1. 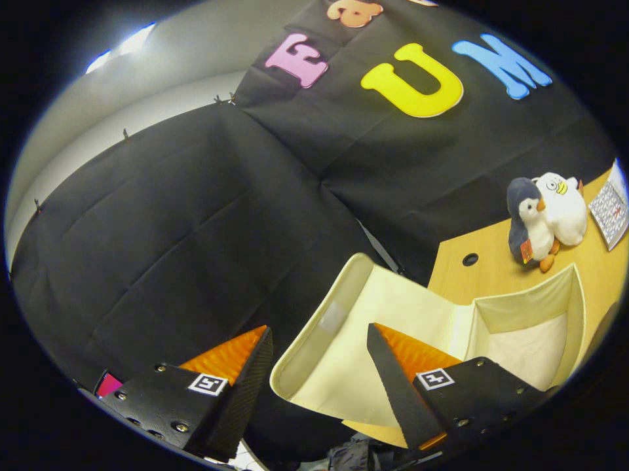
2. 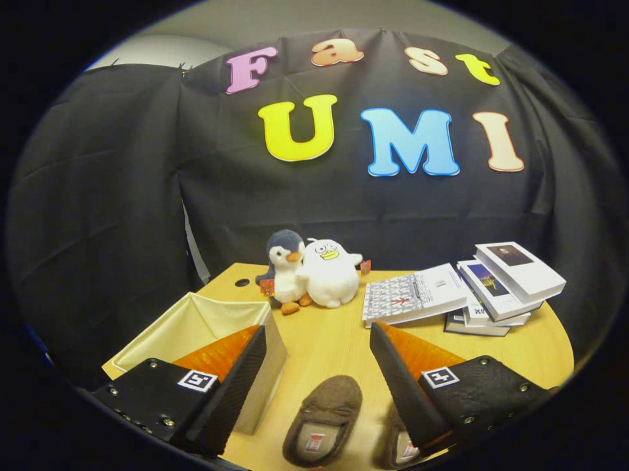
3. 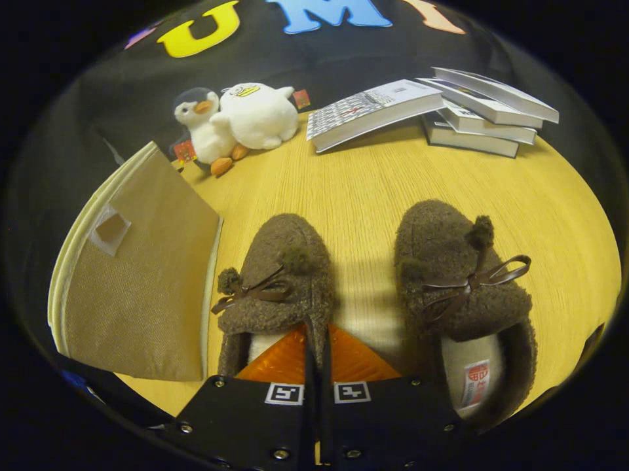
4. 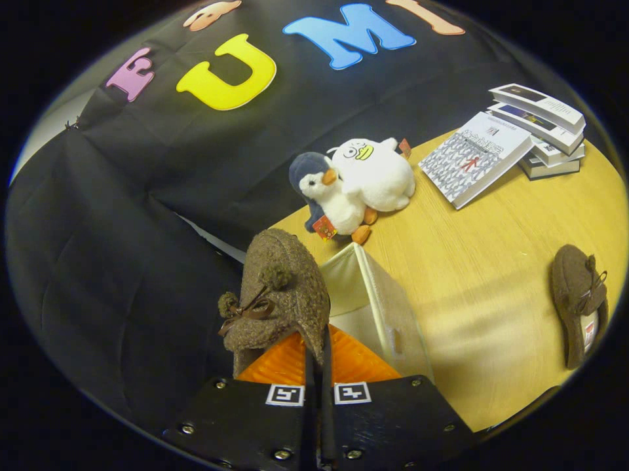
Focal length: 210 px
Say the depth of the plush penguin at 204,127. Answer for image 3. ~0.342 m.
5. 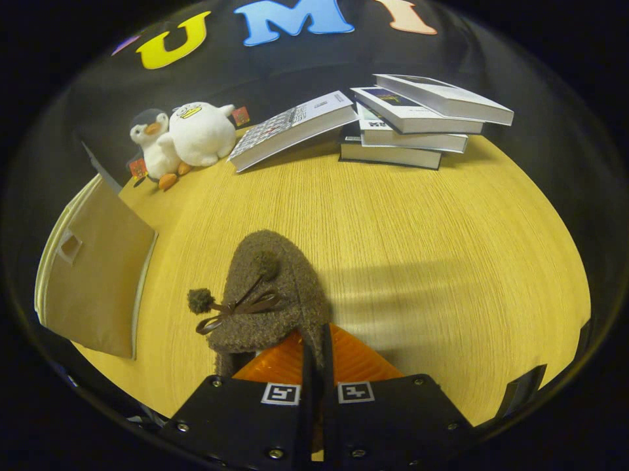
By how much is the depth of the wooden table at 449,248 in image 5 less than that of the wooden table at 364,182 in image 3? 0.068 m.
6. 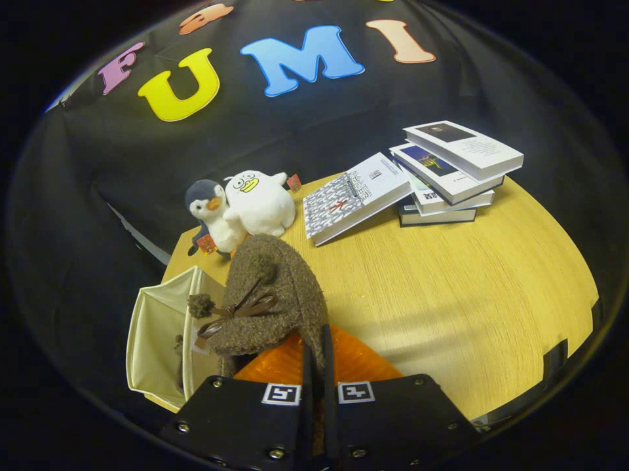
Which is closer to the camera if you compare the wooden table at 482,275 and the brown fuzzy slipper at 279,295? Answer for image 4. The brown fuzzy slipper.
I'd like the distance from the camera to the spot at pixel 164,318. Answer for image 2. ~0.289 m.
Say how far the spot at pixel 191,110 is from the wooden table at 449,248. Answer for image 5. ~0.575 m.
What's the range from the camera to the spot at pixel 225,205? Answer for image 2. ~0.910 m.
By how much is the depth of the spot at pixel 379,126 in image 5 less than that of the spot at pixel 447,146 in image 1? 0.307 m.
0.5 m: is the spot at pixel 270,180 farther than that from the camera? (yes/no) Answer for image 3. No.
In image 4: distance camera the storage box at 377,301 ~0.181 m.
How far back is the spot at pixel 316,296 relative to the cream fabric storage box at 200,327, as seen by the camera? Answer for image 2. ~0.176 m.
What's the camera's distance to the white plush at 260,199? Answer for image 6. ~0.485 m.
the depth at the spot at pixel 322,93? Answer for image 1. ~0.666 m.
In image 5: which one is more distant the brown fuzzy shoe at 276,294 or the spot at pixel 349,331 The spot at pixel 349,331.
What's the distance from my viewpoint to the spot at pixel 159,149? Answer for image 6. ~0.596 m.
